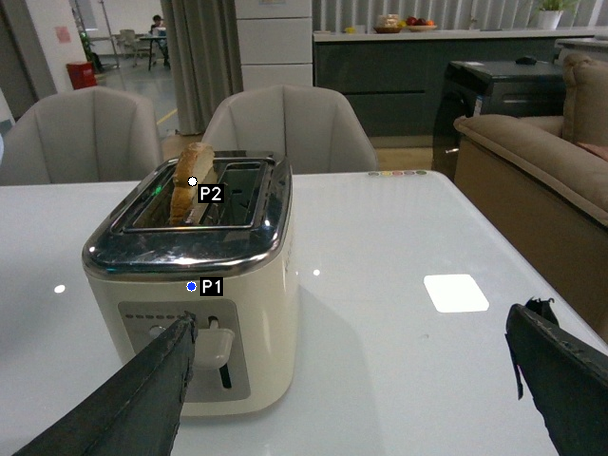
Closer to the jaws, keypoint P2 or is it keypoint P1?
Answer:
Keypoint P1.
